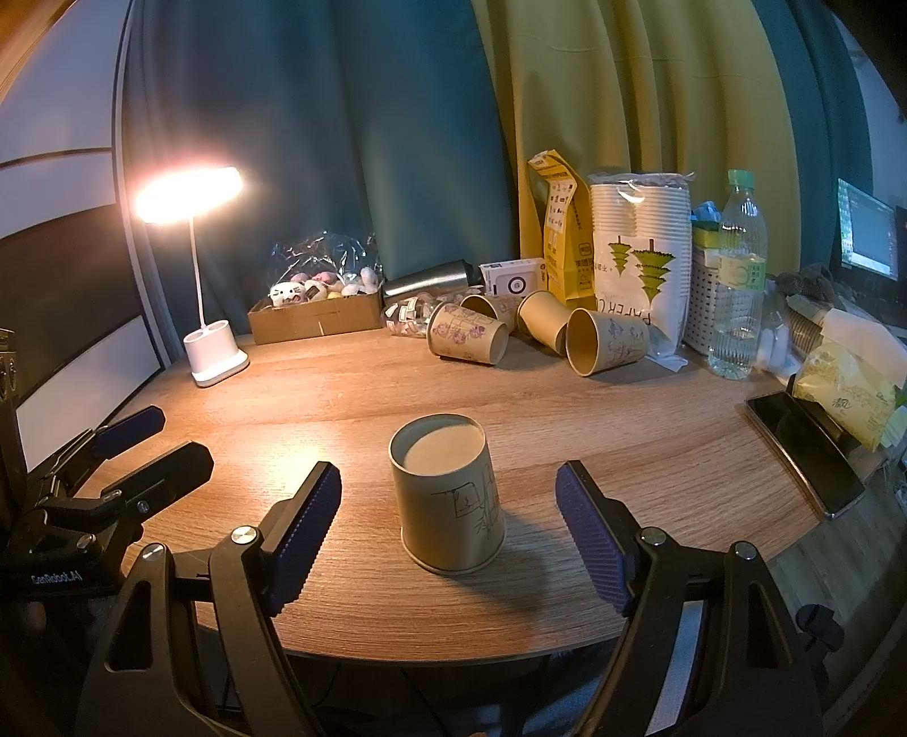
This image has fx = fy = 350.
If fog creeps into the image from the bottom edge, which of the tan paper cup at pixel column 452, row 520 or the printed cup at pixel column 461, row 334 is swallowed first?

the tan paper cup

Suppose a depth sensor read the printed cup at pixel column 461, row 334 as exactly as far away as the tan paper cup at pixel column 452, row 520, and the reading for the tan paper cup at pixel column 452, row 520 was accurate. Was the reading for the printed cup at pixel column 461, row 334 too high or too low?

too low

